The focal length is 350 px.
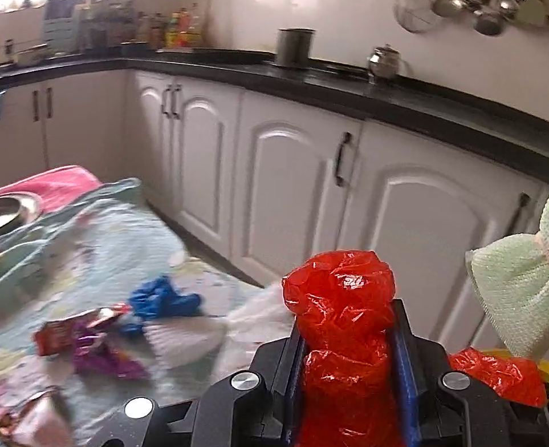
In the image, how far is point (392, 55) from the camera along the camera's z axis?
40.91 inches

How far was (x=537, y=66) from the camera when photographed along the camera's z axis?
0.80 metres

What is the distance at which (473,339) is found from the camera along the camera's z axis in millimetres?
668

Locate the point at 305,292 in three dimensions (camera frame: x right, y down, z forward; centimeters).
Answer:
(0.9, 2.1, 10.8)

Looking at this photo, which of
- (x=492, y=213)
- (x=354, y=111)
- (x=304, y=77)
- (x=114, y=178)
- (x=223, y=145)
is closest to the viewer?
(x=492, y=213)

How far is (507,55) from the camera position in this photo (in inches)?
33.91

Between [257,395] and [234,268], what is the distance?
1.20m

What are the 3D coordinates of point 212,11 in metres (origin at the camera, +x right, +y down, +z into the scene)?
(-0.411, -1.203, 1.747)

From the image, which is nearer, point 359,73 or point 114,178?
point 359,73

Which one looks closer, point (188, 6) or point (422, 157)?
point (422, 157)

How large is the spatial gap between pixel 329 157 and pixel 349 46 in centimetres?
73.2

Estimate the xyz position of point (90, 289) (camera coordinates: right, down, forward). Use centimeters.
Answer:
(-21.2, 7.1, 35.6)

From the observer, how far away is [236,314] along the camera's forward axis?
0.31 meters

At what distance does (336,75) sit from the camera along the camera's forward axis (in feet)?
3.60

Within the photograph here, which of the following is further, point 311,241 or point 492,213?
point 311,241

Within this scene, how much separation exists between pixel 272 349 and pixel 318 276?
2.9 cm

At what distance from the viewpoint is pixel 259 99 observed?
0.91 m

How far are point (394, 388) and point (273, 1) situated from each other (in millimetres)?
1759

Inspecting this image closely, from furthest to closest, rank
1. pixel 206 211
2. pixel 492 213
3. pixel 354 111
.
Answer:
1. pixel 206 211
2. pixel 354 111
3. pixel 492 213

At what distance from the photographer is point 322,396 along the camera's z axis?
0.278ft

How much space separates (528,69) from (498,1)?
0.25 metres

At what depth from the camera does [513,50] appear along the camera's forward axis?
33.15 inches

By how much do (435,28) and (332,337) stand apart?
4.186 feet
